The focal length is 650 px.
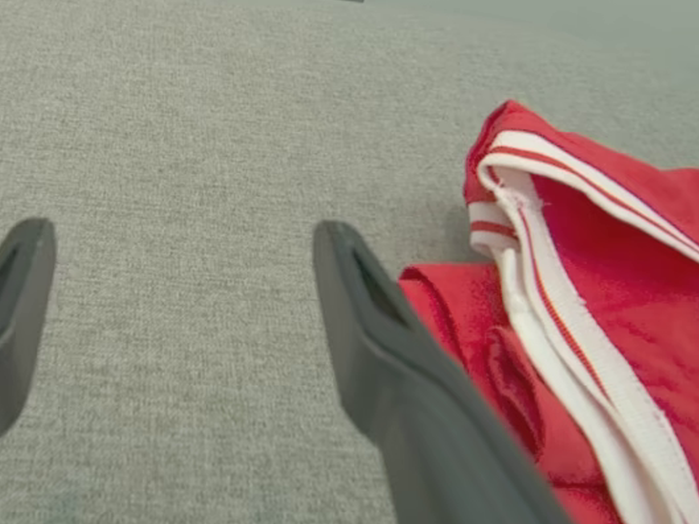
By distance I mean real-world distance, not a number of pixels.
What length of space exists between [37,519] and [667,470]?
153 mm

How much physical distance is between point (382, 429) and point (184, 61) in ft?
0.796

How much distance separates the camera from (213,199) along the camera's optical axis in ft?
0.739

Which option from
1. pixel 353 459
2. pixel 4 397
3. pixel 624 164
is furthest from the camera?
pixel 624 164

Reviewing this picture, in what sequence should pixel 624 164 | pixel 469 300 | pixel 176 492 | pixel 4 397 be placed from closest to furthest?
pixel 4 397 < pixel 176 492 < pixel 469 300 < pixel 624 164

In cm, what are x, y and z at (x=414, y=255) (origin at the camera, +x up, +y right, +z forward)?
(0.3, 2.2, 23.8)

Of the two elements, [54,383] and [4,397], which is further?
[54,383]

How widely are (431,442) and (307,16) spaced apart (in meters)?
0.328

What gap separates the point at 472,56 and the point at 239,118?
15.7 centimetres

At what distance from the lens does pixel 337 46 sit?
1.115 feet

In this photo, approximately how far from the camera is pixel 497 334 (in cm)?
19.5

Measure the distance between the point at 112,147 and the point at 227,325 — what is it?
8.8 centimetres

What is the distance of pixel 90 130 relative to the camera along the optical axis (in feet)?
0.755

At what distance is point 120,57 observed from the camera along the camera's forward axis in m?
0.274

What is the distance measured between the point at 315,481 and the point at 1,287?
0.109 meters

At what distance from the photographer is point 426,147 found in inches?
11.31

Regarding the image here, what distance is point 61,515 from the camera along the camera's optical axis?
14.2cm

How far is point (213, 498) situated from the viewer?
158 millimetres

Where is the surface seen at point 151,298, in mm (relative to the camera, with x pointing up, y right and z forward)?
(-11, -58, 188)

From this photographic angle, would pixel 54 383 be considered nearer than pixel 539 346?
Yes

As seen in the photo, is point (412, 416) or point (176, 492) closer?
point (412, 416)

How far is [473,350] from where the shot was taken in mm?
195

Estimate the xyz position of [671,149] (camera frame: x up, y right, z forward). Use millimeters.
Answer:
(54, 145, 342)
